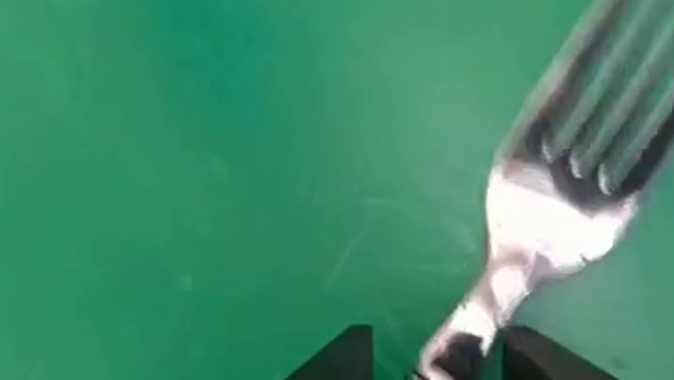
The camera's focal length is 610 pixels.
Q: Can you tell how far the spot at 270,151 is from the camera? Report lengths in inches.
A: 5.1 in
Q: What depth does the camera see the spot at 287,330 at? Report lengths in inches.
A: 4.7 in
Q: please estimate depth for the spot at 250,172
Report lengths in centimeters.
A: 13.0 cm
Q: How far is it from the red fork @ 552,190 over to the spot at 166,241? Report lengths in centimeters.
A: 7.9 cm
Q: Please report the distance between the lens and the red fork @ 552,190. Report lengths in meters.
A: 0.113 m
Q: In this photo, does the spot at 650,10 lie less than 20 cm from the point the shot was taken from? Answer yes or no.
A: Yes
